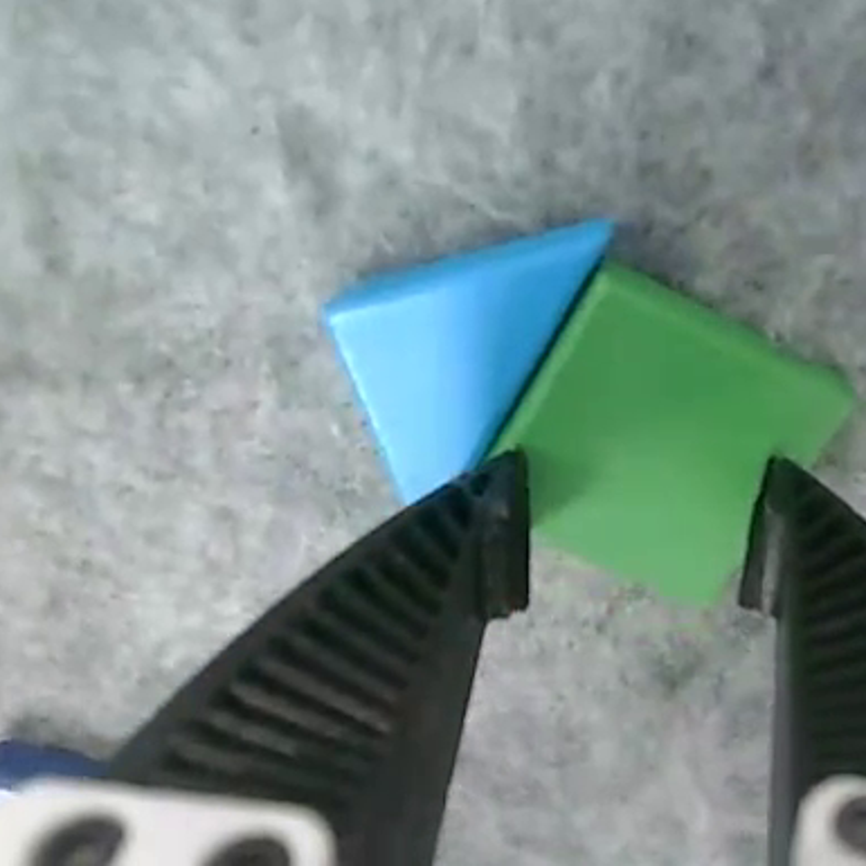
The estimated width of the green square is 1 inch.
